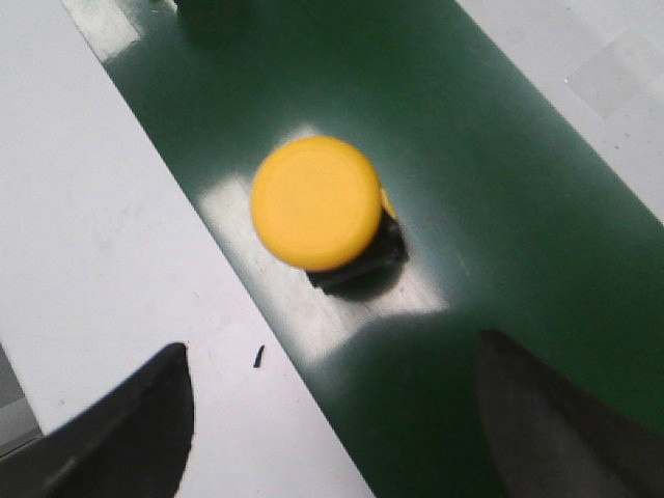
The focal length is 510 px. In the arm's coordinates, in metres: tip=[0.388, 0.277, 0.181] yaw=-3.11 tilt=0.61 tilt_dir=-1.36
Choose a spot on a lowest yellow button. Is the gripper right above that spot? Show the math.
Lowest yellow button: pixel (316, 210)
Going straight down, the gripper lands at: (369, 369)
Offset right in the image ≈ -0.004 m
Offset up in the image ≈ 0.037 m
Image right, in the arm's axes = (cos(yaw), sin(yaw)) = (cos(-3.11), sin(-3.11)) = (-1.000, -0.032)
Image up, in the arm's axes = (-sin(yaw), cos(yaw)) = (0.032, -1.000)
Move = offset right × image right + offset up × image up = -0.004 × (-1.000, -0.032) + 0.037 × (0.032, -1.000) = (0.005, -0.037) m
Goal = tip + move = (0.388, 0.277) + (0.005, -0.037) = (0.393, 0.240) m
Distance to move = √(0.005² + (-0.037)²) = 0.037 m
Lined up (within 0.02 m)? 0.037 ≥ 0.02, so no
